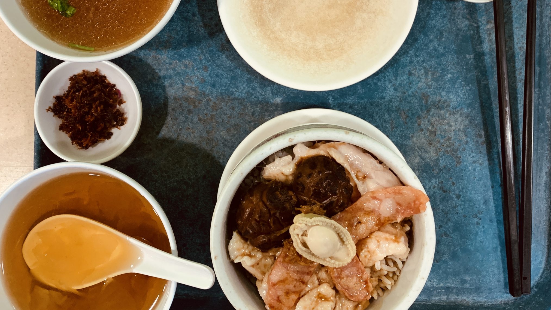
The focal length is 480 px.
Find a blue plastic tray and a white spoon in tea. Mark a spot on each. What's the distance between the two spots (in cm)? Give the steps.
Blue plastic tray: pixel (390, 100), depth ≈ 36.1 cm
White spoon in tea: pixel (100, 256), depth ≈ 31.6 cm
Offset across the image ≈ 22.5 cm
Depth offset = 36.1 - 31.6 = 4.5 cm
Distance = √(offset across the image² + depth offset²) = √(22.5² + 4.5²) = 22.9 cm
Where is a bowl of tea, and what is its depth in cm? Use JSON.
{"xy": [87, 307], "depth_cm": 32.3}
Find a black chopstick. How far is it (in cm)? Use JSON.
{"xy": [505, 117], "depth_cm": 34.3}
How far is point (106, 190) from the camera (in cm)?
32.3
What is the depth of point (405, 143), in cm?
36.2
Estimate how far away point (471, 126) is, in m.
0.36
